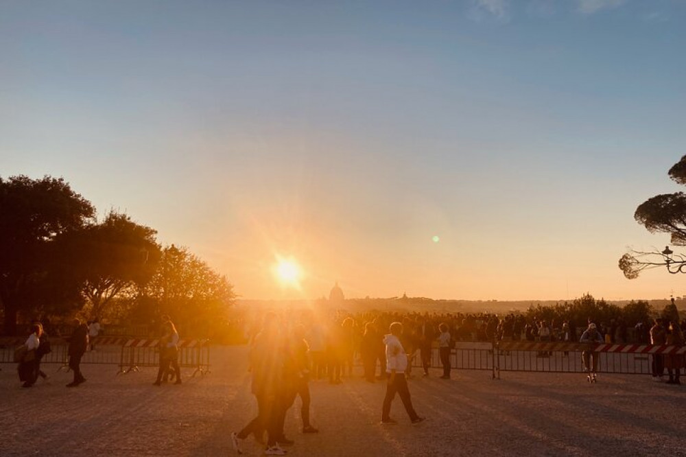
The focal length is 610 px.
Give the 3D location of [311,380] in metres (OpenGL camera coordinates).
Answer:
(-0.98, -4.76, -19.16)

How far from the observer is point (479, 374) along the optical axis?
21172 millimetres

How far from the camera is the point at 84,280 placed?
144 ft

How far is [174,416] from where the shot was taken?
12.5 m

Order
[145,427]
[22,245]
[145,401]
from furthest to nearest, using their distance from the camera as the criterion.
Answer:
[22,245], [145,401], [145,427]

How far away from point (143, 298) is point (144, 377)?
1070 inches

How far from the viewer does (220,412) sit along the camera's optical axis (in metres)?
13.1

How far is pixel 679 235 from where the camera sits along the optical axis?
42750 millimetres

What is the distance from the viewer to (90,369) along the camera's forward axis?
70.6 feet

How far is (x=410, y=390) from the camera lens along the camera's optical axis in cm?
1673

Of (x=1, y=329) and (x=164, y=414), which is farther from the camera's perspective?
(x=1, y=329)

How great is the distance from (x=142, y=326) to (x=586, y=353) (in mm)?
28959

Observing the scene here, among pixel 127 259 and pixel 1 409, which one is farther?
pixel 127 259

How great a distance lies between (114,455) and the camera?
9.15m

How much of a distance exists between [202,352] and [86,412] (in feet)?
46.3

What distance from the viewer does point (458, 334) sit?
138 feet

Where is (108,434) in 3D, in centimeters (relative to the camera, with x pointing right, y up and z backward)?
(-405, -356, -1058)

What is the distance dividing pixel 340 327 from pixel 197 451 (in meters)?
10.8

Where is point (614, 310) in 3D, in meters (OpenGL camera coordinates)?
(20.01, -6.03, -45.00)

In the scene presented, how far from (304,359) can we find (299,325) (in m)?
1.38

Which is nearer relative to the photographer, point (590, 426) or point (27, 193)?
point (590, 426)

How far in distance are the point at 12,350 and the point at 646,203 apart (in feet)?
137

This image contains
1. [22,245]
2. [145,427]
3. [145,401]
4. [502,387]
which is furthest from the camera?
[22,245]
